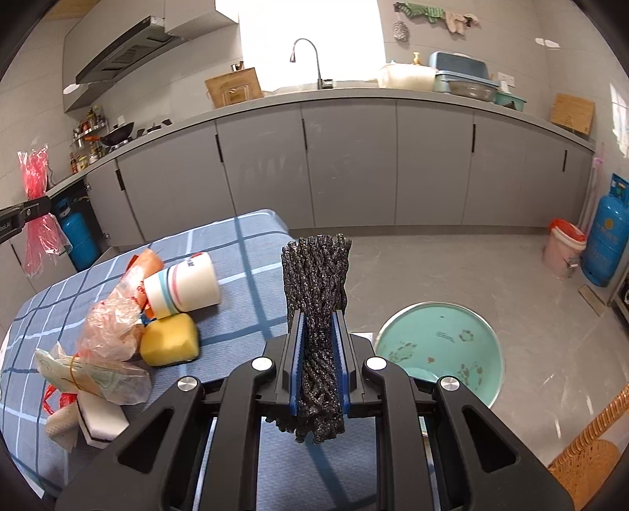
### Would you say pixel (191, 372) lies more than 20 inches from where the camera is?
nope

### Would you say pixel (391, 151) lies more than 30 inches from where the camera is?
yep

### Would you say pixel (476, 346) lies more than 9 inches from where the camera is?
yep

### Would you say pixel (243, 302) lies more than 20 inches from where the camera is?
nope

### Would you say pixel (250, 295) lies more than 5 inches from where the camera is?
yep

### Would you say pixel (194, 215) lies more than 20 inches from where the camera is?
yep

